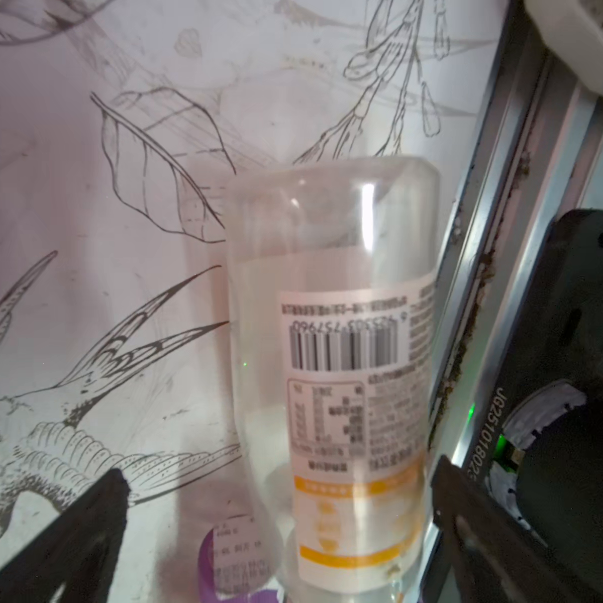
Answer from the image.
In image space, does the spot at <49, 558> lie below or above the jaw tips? below
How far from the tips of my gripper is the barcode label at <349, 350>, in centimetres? around 4.4 centimetres
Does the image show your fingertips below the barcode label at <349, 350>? yes
